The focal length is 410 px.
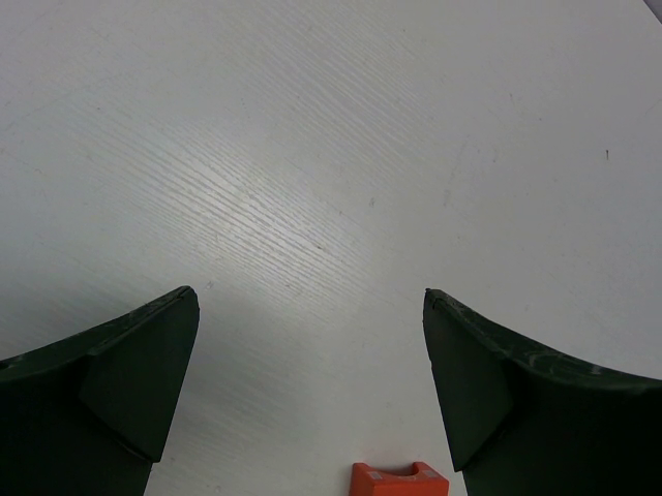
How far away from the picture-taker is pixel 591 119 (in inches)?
14.74

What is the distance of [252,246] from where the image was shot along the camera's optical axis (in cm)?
25.6

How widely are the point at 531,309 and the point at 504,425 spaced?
0.963 feet

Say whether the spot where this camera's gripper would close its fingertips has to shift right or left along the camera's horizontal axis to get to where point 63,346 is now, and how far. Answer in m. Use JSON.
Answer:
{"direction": "left", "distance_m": 0.052}

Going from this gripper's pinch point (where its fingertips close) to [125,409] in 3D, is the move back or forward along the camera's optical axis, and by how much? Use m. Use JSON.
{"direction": "back", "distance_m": 0.054}

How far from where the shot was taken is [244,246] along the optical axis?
10.01 inches

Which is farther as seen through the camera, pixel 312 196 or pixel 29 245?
pixel 312 196

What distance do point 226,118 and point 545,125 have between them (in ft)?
0.91

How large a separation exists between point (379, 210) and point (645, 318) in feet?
1.03

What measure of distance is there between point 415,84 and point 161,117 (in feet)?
0.60

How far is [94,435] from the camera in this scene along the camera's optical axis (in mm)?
83

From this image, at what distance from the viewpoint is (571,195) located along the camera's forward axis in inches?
14.27

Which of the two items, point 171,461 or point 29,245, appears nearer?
point 29,245

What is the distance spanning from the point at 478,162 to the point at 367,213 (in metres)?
0.11

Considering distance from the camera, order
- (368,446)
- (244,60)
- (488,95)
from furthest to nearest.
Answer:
(488,95), (368,446), (244,60)

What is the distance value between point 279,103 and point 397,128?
0.293 feet

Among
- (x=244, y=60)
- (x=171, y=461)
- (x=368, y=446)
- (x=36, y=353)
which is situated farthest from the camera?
(x=368, y=446)

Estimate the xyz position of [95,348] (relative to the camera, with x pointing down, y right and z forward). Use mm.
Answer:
(21, -49, 86)

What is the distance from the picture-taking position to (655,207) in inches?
15.96

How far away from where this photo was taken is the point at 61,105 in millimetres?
220

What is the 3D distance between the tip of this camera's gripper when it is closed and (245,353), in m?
0.12

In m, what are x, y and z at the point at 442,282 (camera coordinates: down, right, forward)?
(0.023, 0.090, 0.308)

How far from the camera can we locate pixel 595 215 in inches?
14.67

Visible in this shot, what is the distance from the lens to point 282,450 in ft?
0.85

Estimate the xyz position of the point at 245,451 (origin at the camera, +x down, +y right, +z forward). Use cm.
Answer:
(12.4, -4.8, 25.1)

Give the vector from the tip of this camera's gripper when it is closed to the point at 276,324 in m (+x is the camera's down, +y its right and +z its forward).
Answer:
(0.030, -0.024, 0.111)

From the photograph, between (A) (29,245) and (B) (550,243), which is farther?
(B) (550,243)
